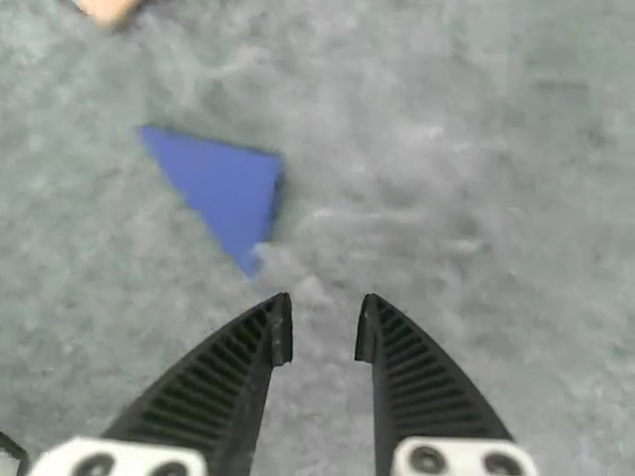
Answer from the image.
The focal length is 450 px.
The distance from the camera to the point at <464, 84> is 16 cm.
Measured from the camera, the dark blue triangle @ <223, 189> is 16 cm away.
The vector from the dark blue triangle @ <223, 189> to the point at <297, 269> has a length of 4 cm.
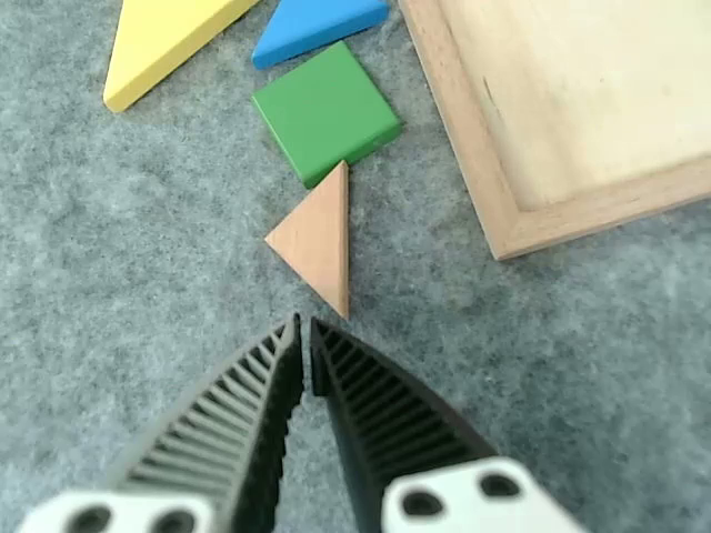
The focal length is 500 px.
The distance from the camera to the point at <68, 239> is 17 cm.
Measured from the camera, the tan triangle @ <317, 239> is 15 cm away.
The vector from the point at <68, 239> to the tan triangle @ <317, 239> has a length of 8 cm.
